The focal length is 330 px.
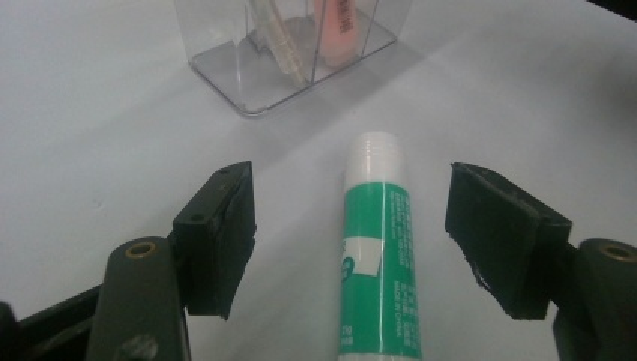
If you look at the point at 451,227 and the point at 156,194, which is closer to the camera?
the point at 451,227

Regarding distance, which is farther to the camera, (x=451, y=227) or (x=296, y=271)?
(x=296, y=271)

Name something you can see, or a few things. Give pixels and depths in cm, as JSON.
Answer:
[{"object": "glue stick", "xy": [379, 248], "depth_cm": 10.6}]

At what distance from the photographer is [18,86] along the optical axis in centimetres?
15.7

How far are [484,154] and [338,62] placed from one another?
0.306 feet

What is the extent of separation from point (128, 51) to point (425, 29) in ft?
0.642

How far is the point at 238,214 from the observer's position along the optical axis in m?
0.080

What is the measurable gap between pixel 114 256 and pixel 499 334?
127mm

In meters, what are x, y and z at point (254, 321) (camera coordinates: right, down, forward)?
(-0.022, 0.048, 0.111)

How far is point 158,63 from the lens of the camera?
178 millimetres

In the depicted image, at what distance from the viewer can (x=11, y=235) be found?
11.7 centimetres

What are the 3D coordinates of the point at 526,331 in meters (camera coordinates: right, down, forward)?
(0.077, 0.056, 0.120)

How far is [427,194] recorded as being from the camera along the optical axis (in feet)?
0.494

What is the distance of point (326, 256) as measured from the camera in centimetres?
12.8

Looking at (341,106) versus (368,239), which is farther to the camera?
(341,106)

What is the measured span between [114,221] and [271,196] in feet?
0.199

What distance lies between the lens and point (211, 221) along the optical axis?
0.218 feet

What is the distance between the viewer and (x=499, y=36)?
0.242 metres
